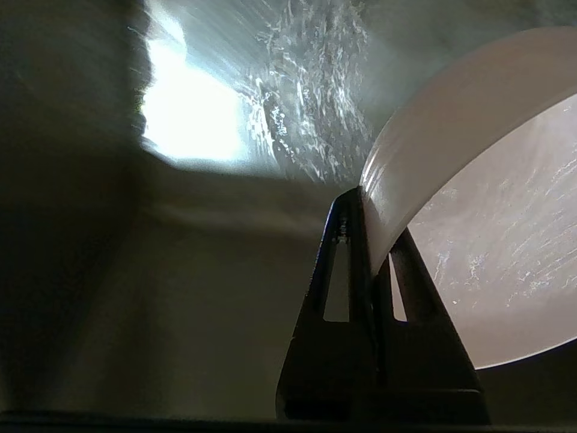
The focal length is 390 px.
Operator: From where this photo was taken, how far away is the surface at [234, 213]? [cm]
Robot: 35.7 cm
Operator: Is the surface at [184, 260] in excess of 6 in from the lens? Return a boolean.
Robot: true
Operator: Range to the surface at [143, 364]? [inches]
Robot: 9.3 in
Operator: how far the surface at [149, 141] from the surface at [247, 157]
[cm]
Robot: 7.8 cm
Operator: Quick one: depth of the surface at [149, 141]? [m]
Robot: 0.318 m
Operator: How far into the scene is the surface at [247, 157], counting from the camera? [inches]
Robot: 13.2 in
